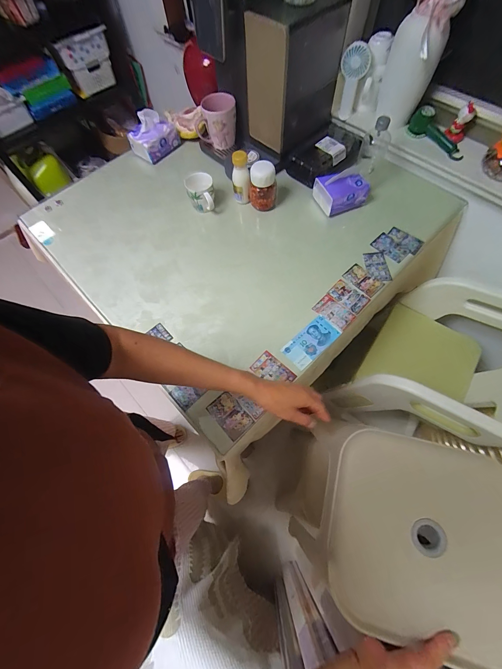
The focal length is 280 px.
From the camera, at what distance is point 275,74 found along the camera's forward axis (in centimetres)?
74.0

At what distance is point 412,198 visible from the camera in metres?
0.845

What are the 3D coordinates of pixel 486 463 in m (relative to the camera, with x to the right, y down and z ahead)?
(0.364, 0.200, 0.430)

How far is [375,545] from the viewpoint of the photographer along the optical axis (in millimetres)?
427

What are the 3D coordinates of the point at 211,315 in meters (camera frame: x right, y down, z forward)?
(-0.100, -0.048, 0.700)

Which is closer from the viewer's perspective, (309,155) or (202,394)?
(202,394)

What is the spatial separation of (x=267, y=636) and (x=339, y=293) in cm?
97.7

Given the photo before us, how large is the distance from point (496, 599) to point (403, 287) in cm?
86.3

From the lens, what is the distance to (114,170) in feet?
3.119

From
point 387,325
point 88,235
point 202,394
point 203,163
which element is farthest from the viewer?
point 387,325

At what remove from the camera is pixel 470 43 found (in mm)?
1064

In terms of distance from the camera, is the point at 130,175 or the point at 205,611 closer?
the point at 205,611

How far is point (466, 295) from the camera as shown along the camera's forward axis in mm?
855

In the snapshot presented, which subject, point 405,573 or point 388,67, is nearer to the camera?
point 405,573

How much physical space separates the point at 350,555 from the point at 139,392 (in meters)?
1.074

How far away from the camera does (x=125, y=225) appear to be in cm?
83.5

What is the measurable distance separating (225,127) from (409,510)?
106.2cm

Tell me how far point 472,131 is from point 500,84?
0.554 meters

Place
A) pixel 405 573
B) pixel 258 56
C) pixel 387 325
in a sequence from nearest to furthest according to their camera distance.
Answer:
pixel 405 573 < pixel 258 56 < pixel 387 325

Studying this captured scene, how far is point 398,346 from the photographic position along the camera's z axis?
1.058 m

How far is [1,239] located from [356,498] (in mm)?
2409

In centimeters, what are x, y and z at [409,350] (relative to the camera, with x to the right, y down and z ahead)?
(59.2, 5.9, 103.5)

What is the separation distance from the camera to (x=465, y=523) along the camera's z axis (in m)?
0.411
